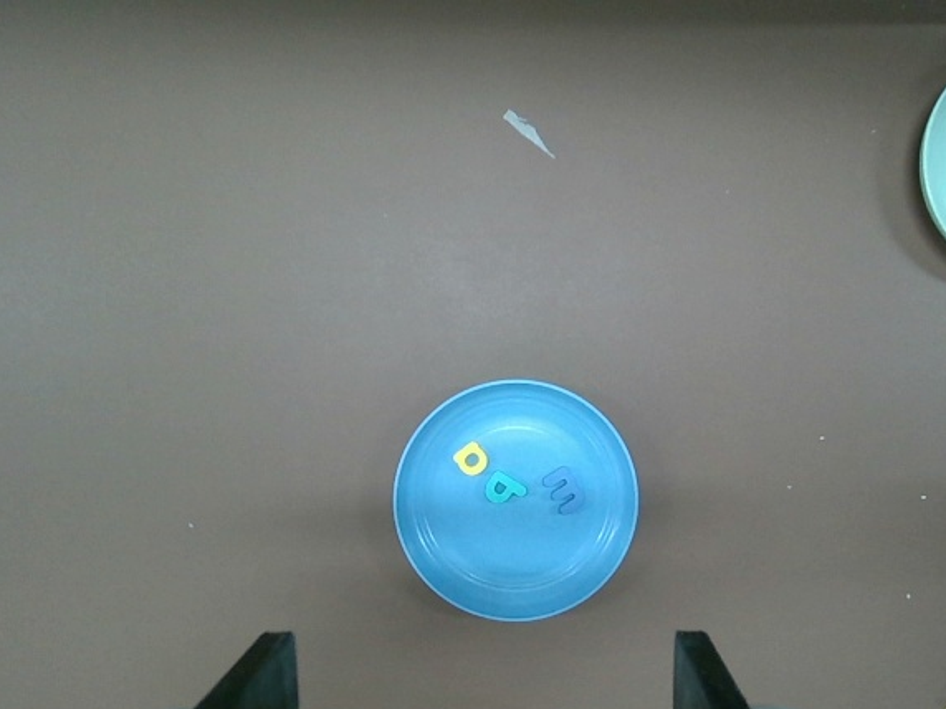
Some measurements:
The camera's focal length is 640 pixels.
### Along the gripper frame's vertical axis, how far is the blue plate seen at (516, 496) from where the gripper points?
down by 1.9 inches

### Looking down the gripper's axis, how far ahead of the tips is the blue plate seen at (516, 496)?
14.5 inches

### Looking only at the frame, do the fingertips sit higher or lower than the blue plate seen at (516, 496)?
lower

